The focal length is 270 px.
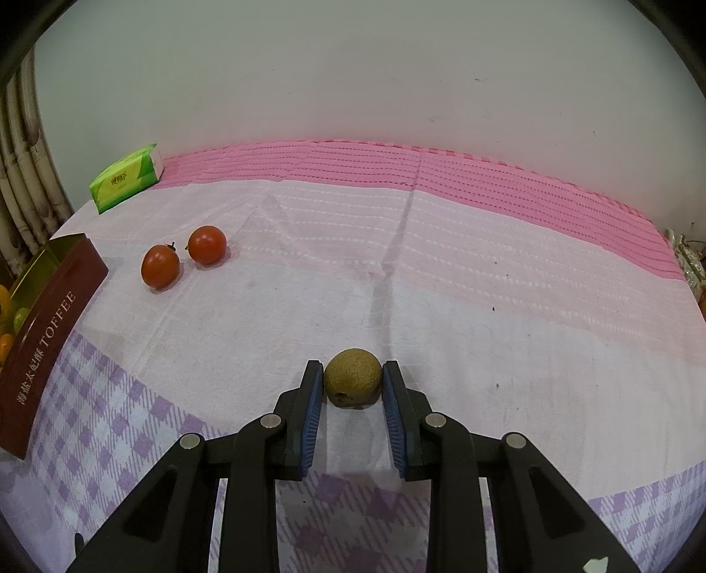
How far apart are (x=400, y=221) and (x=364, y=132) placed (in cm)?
22.3

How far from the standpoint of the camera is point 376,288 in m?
0.168

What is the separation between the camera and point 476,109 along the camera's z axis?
274 millimetres

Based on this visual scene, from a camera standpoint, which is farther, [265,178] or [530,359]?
[265,178]

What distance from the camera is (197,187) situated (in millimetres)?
296

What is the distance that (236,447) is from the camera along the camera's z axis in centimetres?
6.4

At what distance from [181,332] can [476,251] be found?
218 millimetres

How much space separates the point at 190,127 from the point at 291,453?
569mm

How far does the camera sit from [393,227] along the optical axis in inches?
8.26

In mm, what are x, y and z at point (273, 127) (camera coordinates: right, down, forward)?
(-127, -278, 366)

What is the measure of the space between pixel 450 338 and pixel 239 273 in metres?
0.146

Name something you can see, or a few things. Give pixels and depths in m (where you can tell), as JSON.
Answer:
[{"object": "green tissue pack", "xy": [125, 178]}, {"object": "cloth-covered bench", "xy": [485, 308], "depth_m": 0.155}]

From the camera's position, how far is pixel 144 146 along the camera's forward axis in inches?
16.52

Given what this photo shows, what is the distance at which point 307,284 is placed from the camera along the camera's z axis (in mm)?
173

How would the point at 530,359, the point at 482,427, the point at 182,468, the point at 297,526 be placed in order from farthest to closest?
1. the point at 530,359
2. the point at 482,427
3. the point at 297,526
4. the point at 182,468

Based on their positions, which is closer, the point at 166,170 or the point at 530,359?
the point at 530,359

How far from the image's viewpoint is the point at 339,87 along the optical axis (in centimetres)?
30.0

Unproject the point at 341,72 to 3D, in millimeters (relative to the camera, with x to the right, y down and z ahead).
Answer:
(-13, -316, 282)
